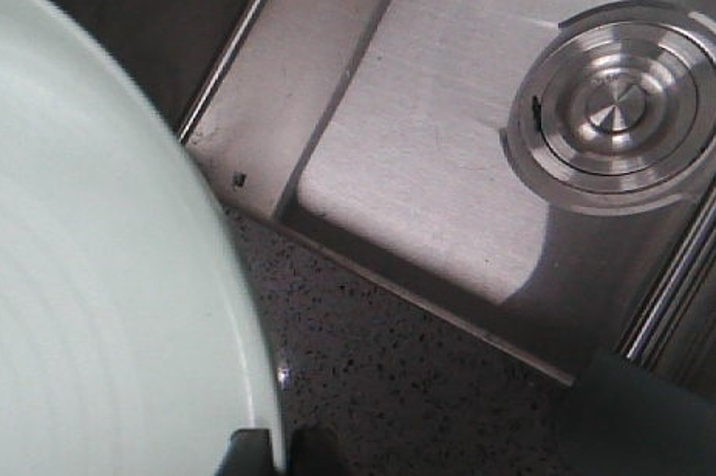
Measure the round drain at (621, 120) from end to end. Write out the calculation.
Real size ~ 13.6 cm
Opposite edges: (574, 209), (680, 12)
Apparent size = sqrt((680 - 574)**2 + (209 - 12)**2) = 224 px
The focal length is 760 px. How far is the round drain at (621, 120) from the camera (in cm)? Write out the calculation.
Depth = focal length * real size / apparent size = 760 * 13.6 / 224 = 46.1 cm
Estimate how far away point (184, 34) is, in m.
0.549
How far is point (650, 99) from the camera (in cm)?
46.5
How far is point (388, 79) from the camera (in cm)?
52.8
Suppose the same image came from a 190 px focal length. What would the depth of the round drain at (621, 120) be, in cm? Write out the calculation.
Depth = focal length * real size / apparent size = 190 * 13.6 / 224 = 11.5 cm
